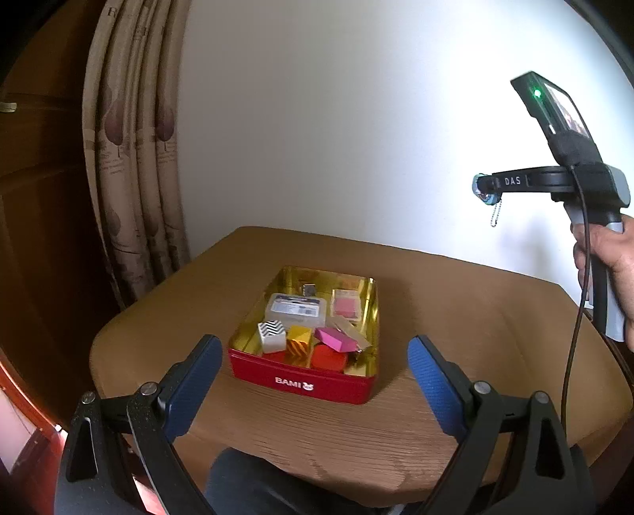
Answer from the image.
I need to know which is nearer the camera, the point at (498, 241) or the point at (151, 308). Reply in plain English.
The point at (151, 308).
As seen in the photo, which lies farther from the camera: the point at (189, 108) or the point at (116, 351)? Reply in plain English.
My answer is the point at (189, 108).
What's the camera depth reading for the point at (242, 157)? Report lengths in centimeters. Reply in plain English.
It's roughly 71.7 centimetres from the lens.
Report the depth value at the point at (371, 75). Report lengths in centimeters. Reply in plain English.
About 52.0 centimetres.
What is the distance between the point at (189, 108) and the point at (151, 308), measured point to point? Report lengths in centimeters. Reply in plain English.
That's roughly 73.9 centimetres.
i need the depth for the point at (376, 309)
Report lengths in centimeters. Reply in plain English.
Maybe 37.1 centimetres.
